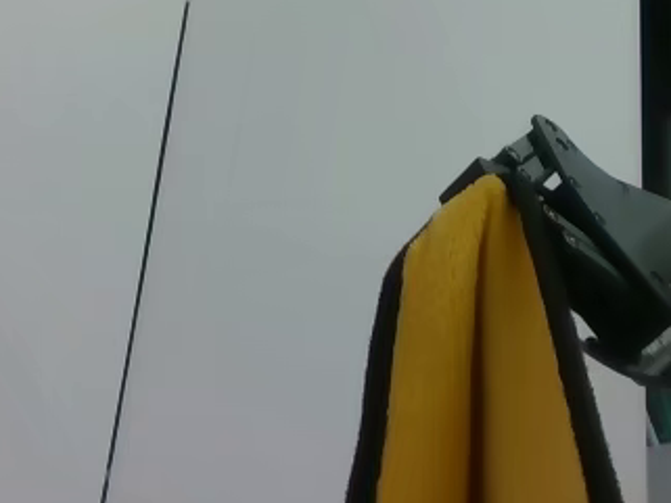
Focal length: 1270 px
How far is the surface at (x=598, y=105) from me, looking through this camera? 41.0 inches
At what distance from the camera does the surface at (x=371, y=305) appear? 39.0 inches
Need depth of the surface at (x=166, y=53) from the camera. 41.7 inches
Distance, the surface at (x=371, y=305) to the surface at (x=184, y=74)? 10.3 inches
